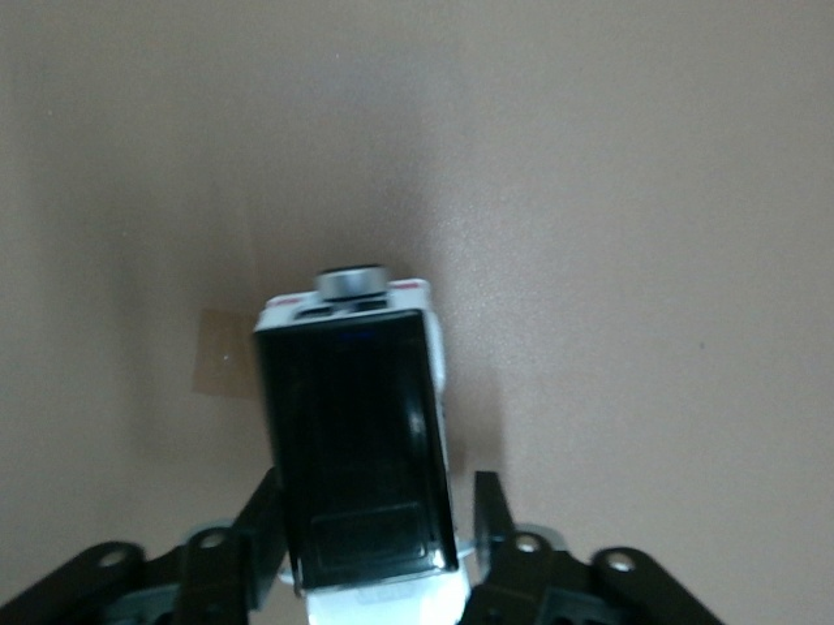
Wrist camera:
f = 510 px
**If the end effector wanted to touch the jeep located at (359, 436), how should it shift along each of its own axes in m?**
Left 0.005 m, up 0.033 m and back 0.033 m.

